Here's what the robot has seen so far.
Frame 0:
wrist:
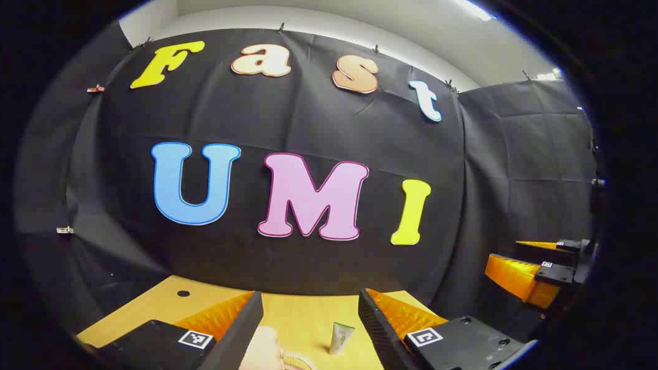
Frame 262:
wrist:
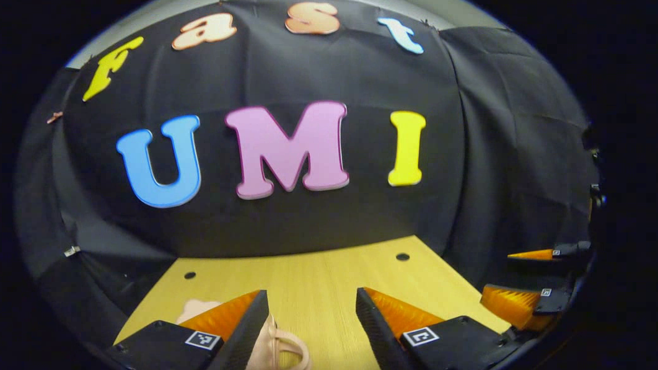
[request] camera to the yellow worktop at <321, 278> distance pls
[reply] 0.562 m.
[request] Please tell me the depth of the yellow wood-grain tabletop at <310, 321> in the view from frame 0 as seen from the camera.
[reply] 0.501 m.
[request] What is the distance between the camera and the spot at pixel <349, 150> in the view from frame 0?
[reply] 0.712 m.
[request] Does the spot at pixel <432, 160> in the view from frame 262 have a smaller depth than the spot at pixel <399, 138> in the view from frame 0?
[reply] Yes.
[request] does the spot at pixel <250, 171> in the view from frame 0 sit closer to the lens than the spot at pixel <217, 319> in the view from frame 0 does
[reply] No.
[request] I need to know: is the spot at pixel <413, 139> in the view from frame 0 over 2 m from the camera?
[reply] No.
